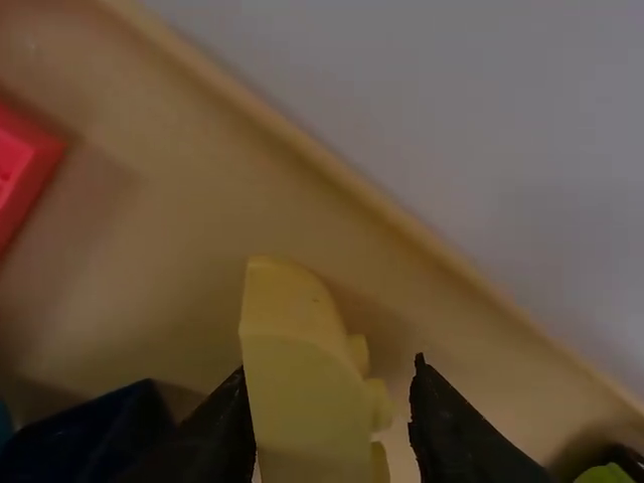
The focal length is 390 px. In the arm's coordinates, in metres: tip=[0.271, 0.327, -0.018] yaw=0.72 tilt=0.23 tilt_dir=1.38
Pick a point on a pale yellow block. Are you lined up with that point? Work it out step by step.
Pale yellow block: pixel (303, 386)
Where the gripper would land: (332, 387)
Gap right in the image ≈ -0.009 m
Gap up in the image ≈ 0.017 m
Image right, in the arm's axes = (cos(yaw), sin(yaw)) = (cos(0.72), sin(0.72)) = (0.752, 0.659)
Image up, in the arm's axes = (-sin(yaw), cos(yaw)) = (-0.659, 0.752)
Move = gap right · image right + gap up · image up = -0.009 · (0.752, 0.659) + 0.017 · (-0.659, 0.752) = (-0.018, 0.007) m
Target = tip + move = (0.271, 0.327) + (-0.018, 0.007) = (0.253, 0.334) m
Distance to move = √((-0.018)² + 0.007²) = 0.019 m
Lined up (within 0.02 m)? 0.019 < 0.02, so yes
